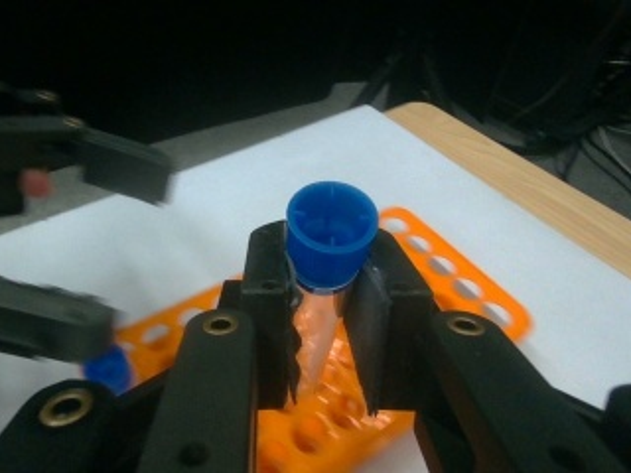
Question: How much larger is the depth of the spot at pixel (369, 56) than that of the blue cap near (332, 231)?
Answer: 137.2 cm

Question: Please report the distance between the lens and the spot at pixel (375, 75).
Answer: 146.5 cm

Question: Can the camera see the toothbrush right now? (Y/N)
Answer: N

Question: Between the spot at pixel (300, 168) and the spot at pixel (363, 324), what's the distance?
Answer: 36.0 cm

